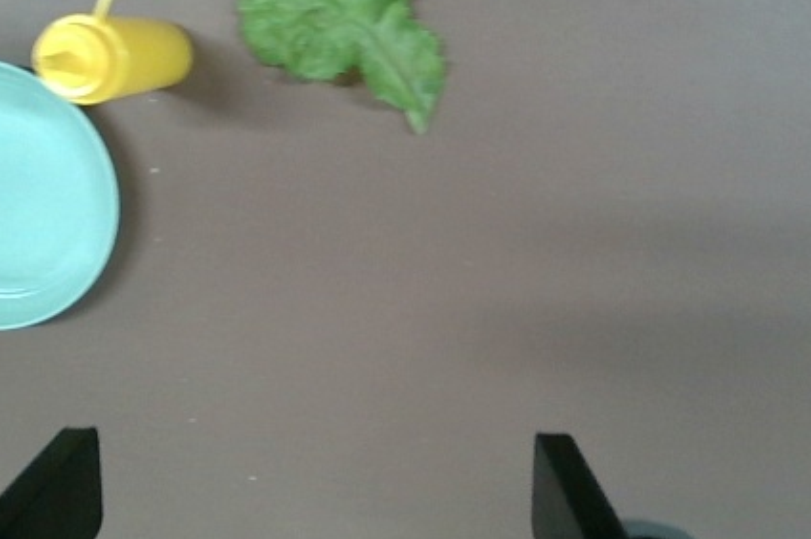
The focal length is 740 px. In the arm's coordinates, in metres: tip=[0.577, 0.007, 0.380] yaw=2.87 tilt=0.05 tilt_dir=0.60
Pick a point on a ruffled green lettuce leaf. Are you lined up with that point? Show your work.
Ruffled green lettuce leaf: pixel (339, 18)
Going straight down, the gripper lands at: (367, 184)
Gap right in the image ≈ -0.017 m
Gap up in the image ≈ 0.118 m
Image right, in the arm's axes = (cos(yaw), sin(yaw)) = (cos(2.87), sin(2.87)) = (-0.963, 0.268)
Image up, in the arm's axes = (-sin(yaw), cos(yaw)) = (-0.268, -0.963)
Move = gap right × image right + gap up × image up = -0.017 × (-0.963, 0.268) + 0.118 × (-0.268, -0.963) = (-0.015, -0.118) m
New position = tip + move = (0.577, 0.007) + (-0.015, -0.118) = (0.562, -0.111) m
Distance to move = √((-0.015)² + (-0.118)²) = 0.119 m
Lined up (within 0.02 m)? 0.119 ≥ 0.02, so no
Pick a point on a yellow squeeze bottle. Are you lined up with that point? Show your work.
Yellow squeeze bottle: pixel (119, 54)
Going straight down, the gripper lands at: (367, 184)
Gap right in the image ≈ -0.128 m
Gap up in the image ≈ 0.092 m
Image right, in the arm's axes = (cos(yaw), sin(yaw)) = (cos(2.87), sin(2.87)) = (-0.963, 0.268)
Image up, in the arm's axes = (-sin(yaw), cos(yaw)) = (-0.268, -0.963)
Move = gap right × image right + gap up × image up = -0.128 × (-0.963, 0.268) + 0.092 × (-0.268, -0.963) = (0.099, -0.123) m
New position = tip + move = (0.577, 0.007) + (0.099, -0.123) = (0.676, -0.116) m
Distance to move = √(0.099² + (-0.123)²) = 0.158 m
Lined up (within 0.02 m)? 0.158 ≥ 0.02, so no
